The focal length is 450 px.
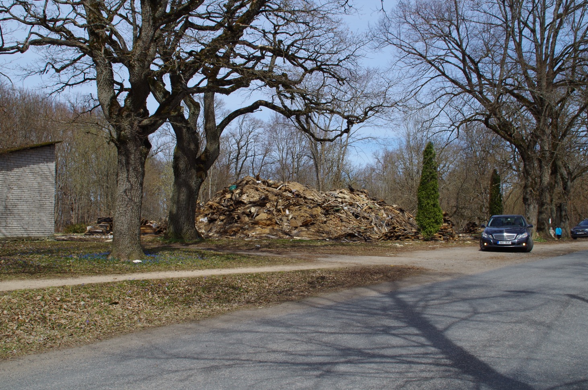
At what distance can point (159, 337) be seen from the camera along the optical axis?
6.16m

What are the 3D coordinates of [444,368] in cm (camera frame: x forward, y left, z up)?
(457, -153, -176)

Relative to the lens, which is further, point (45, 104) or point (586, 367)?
point (45, 104)

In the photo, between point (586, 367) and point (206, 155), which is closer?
point (586, 367)

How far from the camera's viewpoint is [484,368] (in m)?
4.56

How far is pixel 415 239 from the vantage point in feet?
86.4

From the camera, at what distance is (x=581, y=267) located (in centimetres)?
1304

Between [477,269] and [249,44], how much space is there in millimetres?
9793

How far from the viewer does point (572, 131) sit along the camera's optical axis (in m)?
32.0

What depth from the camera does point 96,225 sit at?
96.3ft

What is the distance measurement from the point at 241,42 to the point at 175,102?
3147 mm

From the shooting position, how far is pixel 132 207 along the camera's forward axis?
40.2 ft

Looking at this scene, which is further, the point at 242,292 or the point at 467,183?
the point at 467,183

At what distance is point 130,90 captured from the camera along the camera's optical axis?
12284 mm

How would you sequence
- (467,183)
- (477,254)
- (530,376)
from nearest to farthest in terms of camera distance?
1. (530,376)
2. (477,254)
3. (467,183)

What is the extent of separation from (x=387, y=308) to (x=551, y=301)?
9.80 ft

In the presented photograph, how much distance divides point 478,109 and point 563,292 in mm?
19053

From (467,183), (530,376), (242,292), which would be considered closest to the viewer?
(530,376)

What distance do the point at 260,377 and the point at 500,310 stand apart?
15.6ft

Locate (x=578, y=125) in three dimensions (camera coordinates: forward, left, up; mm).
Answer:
(31829, -20215, 4923)

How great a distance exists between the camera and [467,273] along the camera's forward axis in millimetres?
12344

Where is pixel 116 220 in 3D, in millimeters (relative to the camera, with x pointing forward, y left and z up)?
(12351, 4865, -695)

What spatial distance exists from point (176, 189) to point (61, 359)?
1532 centimetres
